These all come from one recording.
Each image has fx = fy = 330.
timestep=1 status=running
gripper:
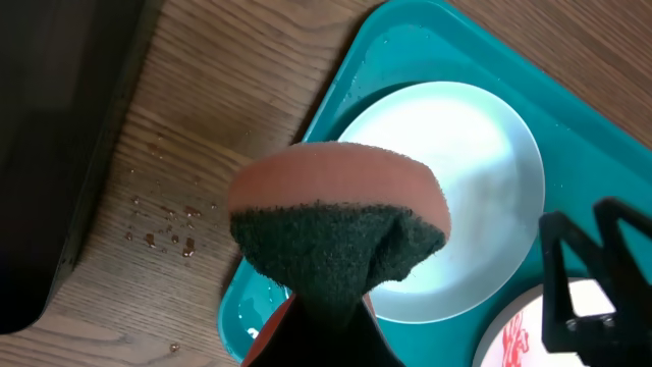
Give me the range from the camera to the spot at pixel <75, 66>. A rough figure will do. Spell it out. Eight inches
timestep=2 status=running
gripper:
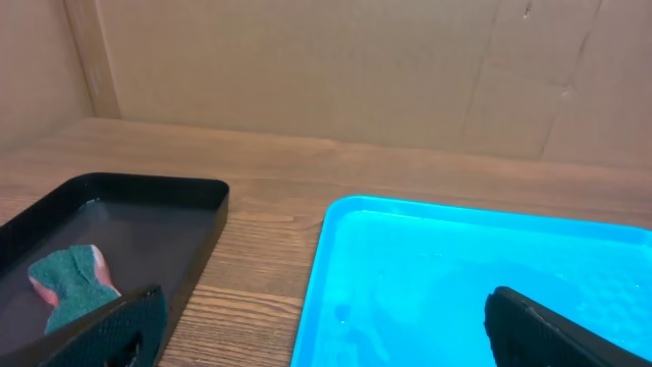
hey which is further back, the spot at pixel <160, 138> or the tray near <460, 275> The spot at pixel <160, 138>
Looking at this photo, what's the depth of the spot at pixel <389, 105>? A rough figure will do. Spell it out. Twenty-three inches
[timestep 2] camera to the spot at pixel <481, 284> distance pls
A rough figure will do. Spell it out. Thirteen inches
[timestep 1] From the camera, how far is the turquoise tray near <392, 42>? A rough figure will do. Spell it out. Nine inches
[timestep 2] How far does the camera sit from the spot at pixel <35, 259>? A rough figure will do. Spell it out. Twelve inches
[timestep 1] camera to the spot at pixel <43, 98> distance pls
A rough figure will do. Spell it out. Eight inches
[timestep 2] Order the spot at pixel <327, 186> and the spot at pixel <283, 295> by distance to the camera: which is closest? The spot at pixel <283, 295>
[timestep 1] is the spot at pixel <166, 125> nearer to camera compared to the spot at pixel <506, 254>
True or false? True
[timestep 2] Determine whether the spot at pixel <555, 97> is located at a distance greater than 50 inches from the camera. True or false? False
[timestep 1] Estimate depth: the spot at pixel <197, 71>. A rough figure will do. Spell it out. Nine inches
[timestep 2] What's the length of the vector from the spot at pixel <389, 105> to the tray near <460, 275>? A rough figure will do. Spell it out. Fourteen inches
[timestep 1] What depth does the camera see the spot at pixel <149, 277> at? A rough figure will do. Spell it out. Nine inches
